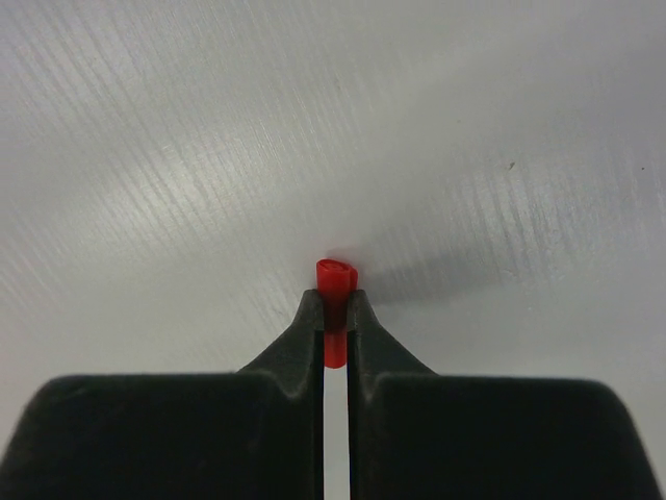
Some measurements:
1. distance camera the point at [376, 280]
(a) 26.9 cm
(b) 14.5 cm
b
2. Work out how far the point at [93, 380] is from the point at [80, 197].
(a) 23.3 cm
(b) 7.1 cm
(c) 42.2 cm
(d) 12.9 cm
d
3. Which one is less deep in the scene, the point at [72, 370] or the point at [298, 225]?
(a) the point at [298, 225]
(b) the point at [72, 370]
a
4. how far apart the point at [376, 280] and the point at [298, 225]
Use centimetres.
3.4 cm
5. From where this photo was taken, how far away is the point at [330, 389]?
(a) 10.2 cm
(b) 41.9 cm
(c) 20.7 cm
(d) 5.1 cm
a
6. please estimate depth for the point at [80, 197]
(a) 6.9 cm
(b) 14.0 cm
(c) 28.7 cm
b
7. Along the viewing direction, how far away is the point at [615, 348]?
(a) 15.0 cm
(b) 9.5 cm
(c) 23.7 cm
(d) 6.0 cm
a
